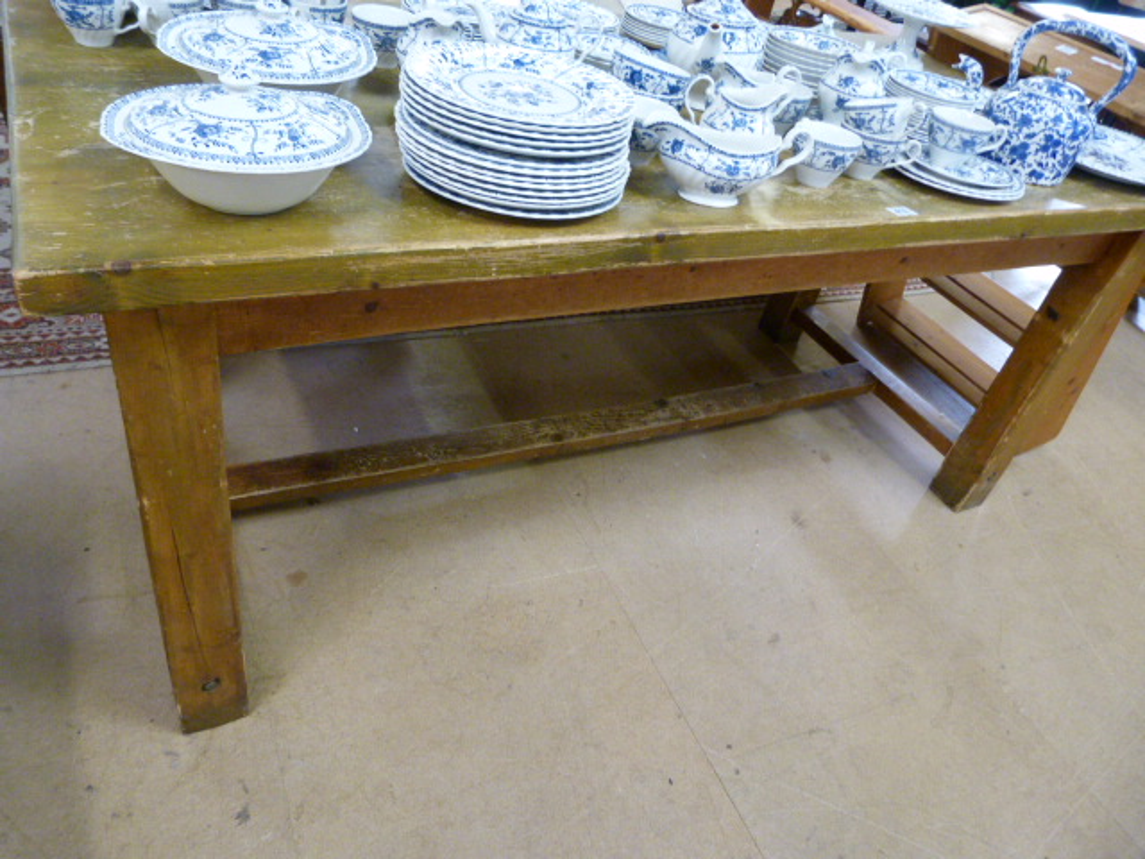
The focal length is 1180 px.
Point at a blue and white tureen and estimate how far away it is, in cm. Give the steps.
Location: (237, 142)
Opposite edges: (101, 127), (365, 149)
Span in the image = sqrt((365 - 101)^2 + (149 - 127)^2) = 265 px
True span: about 26.9 cm
Depth = focal length * true span / span in the image = 1180 * 26.9 / 265 = 119.8 cm
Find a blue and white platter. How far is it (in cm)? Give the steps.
Location: (519, 85)
Opposite edges: (405, 63), (632, 108)
Span in the image = sqrt((632 - 405)^2 + (108 - 63)^2) = 231 px
True span: about 26.6 cm
Depth = focal length * true span / span in the image = 1180 * 26.6 / 231 = 135.9 cm
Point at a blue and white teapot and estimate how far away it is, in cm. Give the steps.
Location: (1052, 108)
Opposite edges: (1017, 169), (1099, 27)
Span in the image = sqrt((1099 - 1017)^2 + (169 - 27)^2) = 164 px
True span: about 23.6 cm
Depth = focal length * true span / span in the image = 1180 * 23.6 / 164 = 169.8 cm
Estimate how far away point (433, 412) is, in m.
2.097
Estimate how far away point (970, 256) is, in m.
1.679
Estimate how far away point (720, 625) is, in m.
1.801
